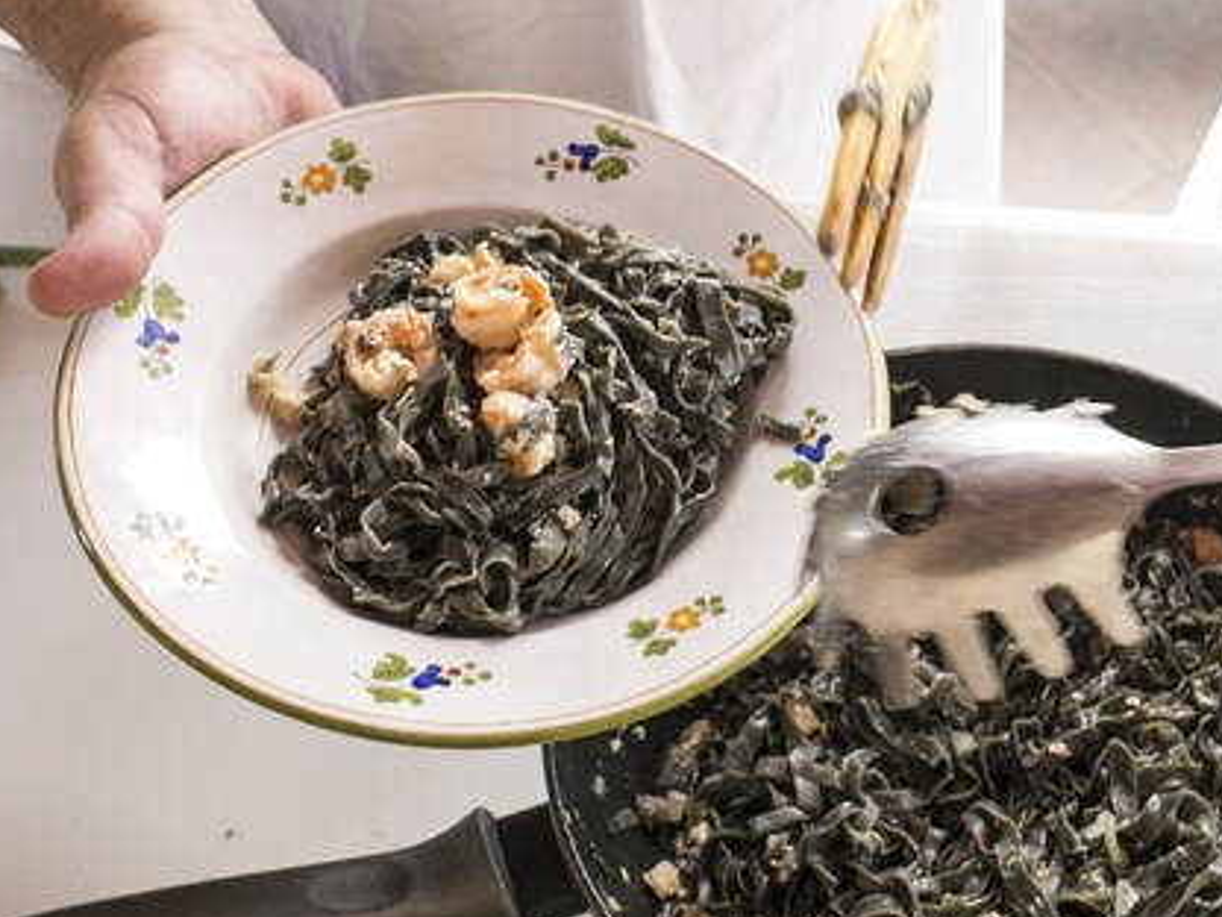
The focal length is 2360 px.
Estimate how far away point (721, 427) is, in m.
0.730
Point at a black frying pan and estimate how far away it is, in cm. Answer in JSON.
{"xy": [612, 865], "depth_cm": 66.6}
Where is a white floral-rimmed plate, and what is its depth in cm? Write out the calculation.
Pixel: (292, 307)
Edge pixels: (57, 424), (885, 412)
Size in the image = sqrt((885 - 57)^2 + (424 - 412)^2) = 828 px
Physical size ≈ 24.9 cm
Distance = focal length * physical size / size in the image = 2360 * 24.9 / 828 = 71.0 cm
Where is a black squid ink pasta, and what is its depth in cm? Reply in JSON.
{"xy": [1041, 839], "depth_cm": 68.9}
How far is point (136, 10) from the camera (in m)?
0.806
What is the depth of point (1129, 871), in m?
0.677
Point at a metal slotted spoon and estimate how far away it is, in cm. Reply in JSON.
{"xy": [1085, 498], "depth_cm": 66.9}
